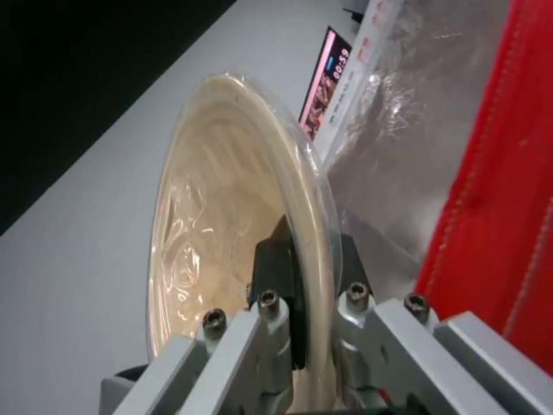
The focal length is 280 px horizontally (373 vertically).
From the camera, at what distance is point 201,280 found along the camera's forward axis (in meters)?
0.224

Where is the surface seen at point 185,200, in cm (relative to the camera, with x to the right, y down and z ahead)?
(-7.2, -0.6, 22.2)

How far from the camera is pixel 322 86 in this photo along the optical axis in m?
1.402

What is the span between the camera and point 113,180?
8.336 feet

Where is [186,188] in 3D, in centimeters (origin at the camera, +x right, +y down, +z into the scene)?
(-7.1, -1.3, 21.9)

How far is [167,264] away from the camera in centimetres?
22.8

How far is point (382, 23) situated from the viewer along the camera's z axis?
0.247 metres

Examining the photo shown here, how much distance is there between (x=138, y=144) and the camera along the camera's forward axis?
270.2cm

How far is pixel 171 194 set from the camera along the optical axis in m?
0.224

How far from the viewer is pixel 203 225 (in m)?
0.221

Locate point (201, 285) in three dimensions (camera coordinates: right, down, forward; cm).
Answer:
(-6.0, 4.5, 22.3)

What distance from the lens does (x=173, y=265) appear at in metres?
0.228
